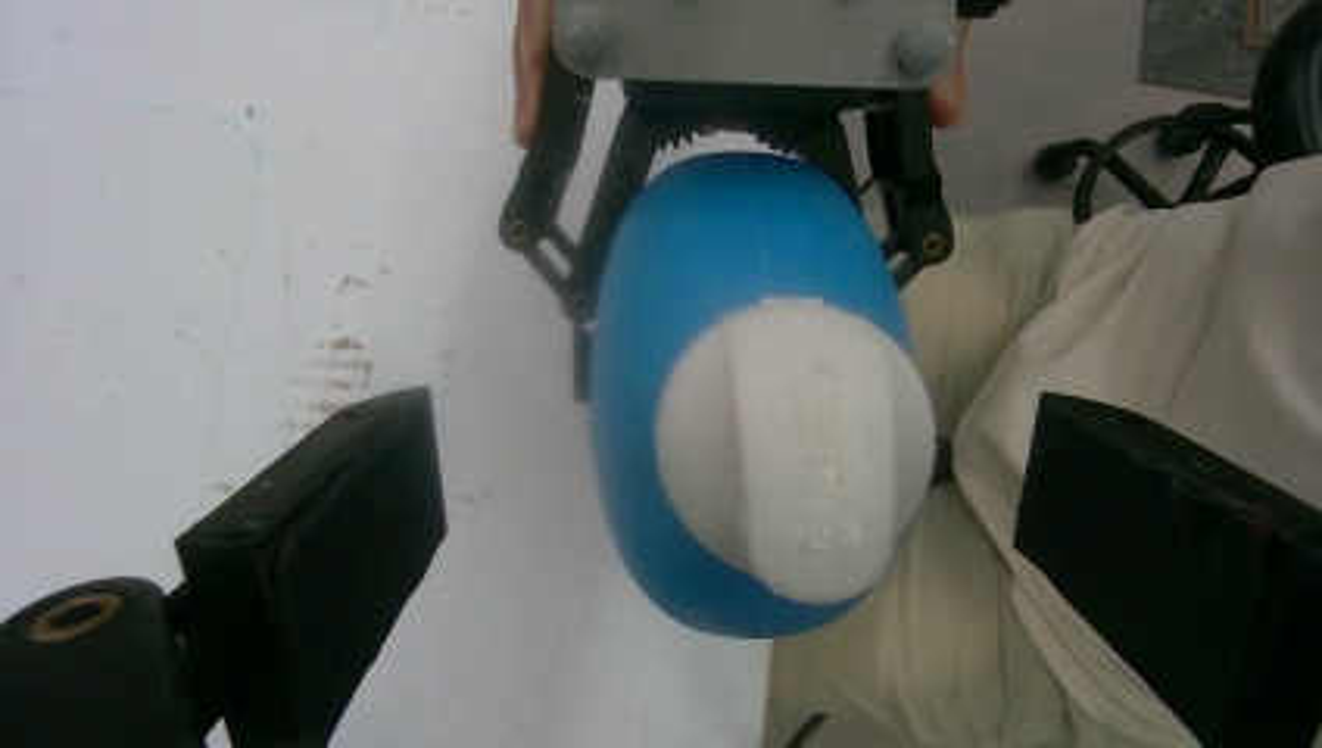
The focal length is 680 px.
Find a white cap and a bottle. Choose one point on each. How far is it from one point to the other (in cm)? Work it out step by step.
White cap: at (796, 453), depth ≈ 6.8 cm
Bottle: at (687, 282), depth ≈ 9.4 cm
Offset across the image ≈ 2.3 cm
Depth offset = 9.4 - 6.8 = 2.6 cm
Total distance = √(offset across the image² + depth offset²) = √(2.3² + 2.6²) = 3.5 cm
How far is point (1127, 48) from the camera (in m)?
1.143
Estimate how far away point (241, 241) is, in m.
0.363
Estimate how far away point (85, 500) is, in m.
0.345
